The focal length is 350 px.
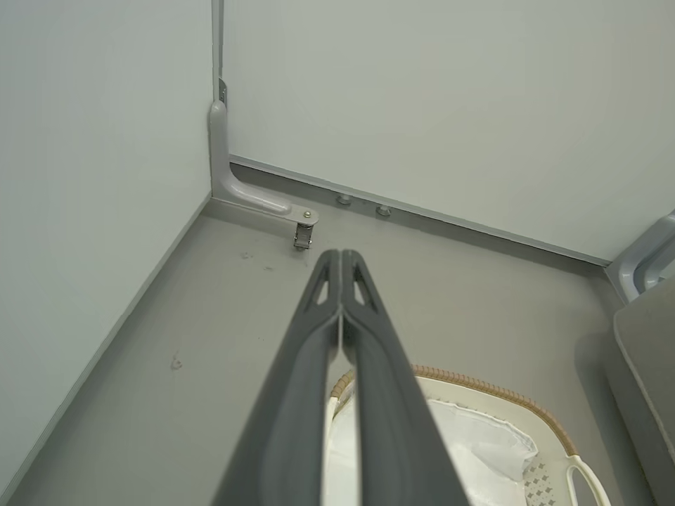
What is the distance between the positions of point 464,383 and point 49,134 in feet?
1.571

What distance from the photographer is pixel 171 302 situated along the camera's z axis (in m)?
0.560

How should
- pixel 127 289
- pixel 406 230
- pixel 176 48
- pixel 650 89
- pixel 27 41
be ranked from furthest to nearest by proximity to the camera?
pixel 406 230 → pixel 650 89 → pixel 127 289 → pixel 176 48 → pixel 27 41

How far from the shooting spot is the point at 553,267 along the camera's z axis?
2.825ft

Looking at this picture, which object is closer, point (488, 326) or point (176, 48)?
point (176, 48)

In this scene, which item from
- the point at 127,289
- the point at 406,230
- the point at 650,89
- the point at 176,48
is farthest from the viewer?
the point at 406,230

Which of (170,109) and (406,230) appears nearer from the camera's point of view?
(170,109)

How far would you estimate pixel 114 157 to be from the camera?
1.086 feet

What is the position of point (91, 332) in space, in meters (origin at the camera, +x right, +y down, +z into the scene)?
(-0.278, 0.090, 0.382)

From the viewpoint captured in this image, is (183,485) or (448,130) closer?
(183,485)

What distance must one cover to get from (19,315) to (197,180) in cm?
33.7

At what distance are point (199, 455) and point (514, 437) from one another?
1.305 ft

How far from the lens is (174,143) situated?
0.445 metres

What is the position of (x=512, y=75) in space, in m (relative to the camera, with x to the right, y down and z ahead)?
(0.290, -0.294, 0.552)

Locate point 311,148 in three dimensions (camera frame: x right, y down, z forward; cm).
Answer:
(-5.0, -21.5, 69.2)

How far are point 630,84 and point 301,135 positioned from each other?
56.9 centimetres

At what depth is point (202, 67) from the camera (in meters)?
0.456

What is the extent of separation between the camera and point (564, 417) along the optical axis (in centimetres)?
58.8

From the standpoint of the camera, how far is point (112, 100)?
0.994 ft

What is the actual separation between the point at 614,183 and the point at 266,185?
72.8cm

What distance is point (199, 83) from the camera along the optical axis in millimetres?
463

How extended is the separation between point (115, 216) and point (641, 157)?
33.80 inches

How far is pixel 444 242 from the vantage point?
0.832 metres
